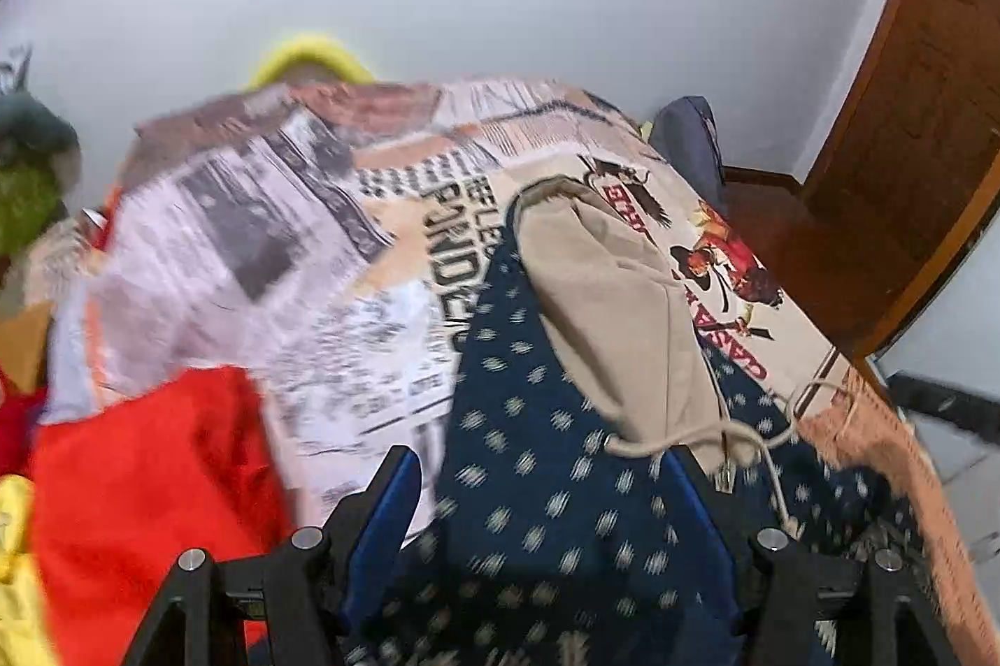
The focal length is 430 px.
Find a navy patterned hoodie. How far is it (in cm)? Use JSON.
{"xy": [547, 521], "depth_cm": 19.9}
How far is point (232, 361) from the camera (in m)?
0.298
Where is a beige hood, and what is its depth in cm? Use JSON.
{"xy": [609, 326], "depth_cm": 24.4}
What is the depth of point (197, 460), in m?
0.170
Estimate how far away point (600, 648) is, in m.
0.169
